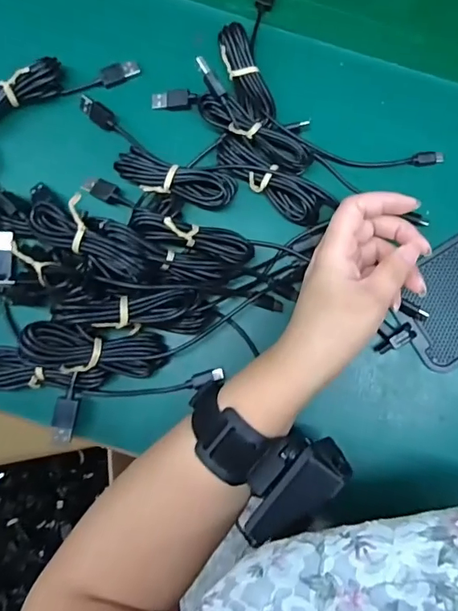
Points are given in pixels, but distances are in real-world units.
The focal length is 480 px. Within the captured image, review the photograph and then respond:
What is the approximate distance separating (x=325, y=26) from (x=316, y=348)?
0.988ft

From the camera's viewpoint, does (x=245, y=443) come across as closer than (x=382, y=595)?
No

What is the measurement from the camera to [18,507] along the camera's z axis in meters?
0.830

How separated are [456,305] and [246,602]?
23.5cm

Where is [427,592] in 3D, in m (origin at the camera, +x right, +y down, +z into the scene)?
(0.090, 0.125, 0.225)

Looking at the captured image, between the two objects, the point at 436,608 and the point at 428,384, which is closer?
the point at 436,608

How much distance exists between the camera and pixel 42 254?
330mm

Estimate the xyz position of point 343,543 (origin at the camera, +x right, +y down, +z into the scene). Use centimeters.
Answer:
(6.0, 11.9, 26.1)

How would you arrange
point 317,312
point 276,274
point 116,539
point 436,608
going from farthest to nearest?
1. point 276,274
2. point 116,539
3. point 317,312
4. point 436,608

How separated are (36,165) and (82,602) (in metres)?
0.289

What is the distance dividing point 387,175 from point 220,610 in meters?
0.296

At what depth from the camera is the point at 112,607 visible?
31.5 cm

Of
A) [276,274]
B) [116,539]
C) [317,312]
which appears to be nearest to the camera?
[317,312]

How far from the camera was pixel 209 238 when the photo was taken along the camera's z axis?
333 millimetres

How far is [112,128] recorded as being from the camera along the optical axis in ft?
1.192

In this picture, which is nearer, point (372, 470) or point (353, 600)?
point (353, 600)

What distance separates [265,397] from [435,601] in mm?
123

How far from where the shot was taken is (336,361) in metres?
0.281

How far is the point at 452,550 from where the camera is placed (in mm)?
236

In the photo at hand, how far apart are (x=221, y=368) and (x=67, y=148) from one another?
20.5 centimetres

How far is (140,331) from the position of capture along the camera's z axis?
0.345 m

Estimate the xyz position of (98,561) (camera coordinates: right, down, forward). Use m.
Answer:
(-0.073, 0.144, 0.315)

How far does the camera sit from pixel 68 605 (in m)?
0.307
